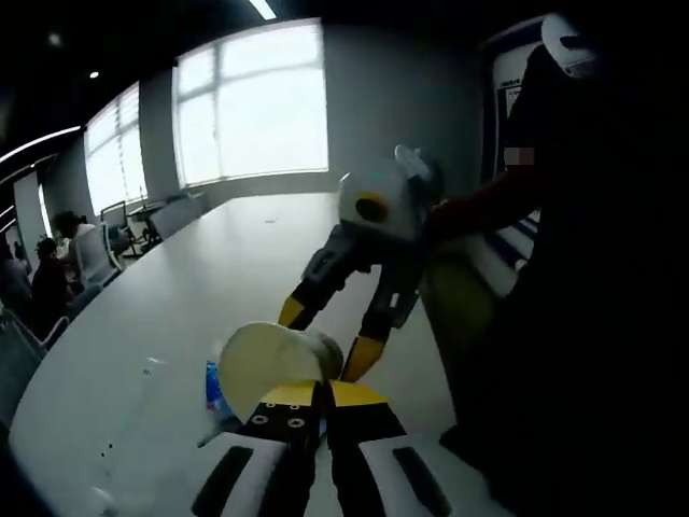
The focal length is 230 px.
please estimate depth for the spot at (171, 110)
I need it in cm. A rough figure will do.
Approx. 162 cm.
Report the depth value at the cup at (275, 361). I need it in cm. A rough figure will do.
Approx. 11 cm.
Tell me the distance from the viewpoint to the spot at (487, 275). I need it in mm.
Approx. 1666 mm.
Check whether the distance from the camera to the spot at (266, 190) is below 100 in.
Yes.
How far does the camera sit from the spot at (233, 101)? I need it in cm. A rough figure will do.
Approx. 172 cm.
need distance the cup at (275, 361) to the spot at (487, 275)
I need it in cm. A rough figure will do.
Approx. 205 cm.
